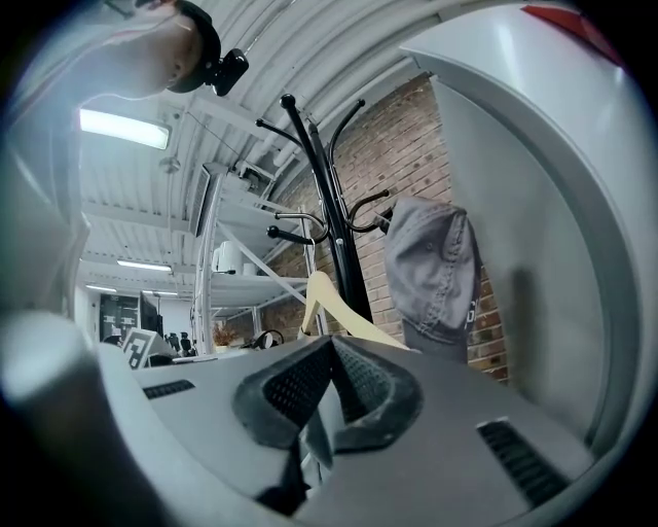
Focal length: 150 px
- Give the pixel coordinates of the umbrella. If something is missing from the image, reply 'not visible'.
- not visible
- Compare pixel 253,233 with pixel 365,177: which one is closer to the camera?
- Pixel 365,177
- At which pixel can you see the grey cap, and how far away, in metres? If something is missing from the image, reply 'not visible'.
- 432,268, 0.159 m
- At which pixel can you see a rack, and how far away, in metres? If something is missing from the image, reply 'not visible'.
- 329,206, 0.296 m
